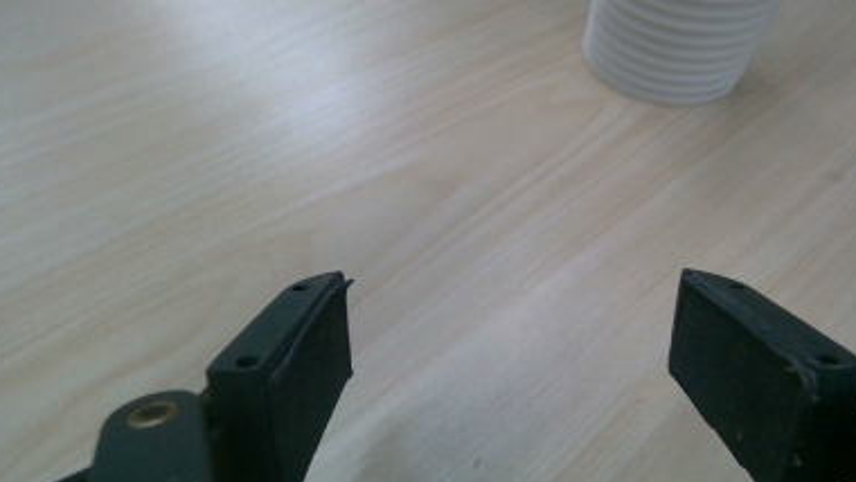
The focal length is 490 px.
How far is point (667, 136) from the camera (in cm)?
19.8
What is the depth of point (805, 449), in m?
0.068
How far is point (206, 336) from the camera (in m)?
0.143
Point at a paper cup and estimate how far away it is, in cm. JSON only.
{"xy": [667, 48], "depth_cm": 19.3}
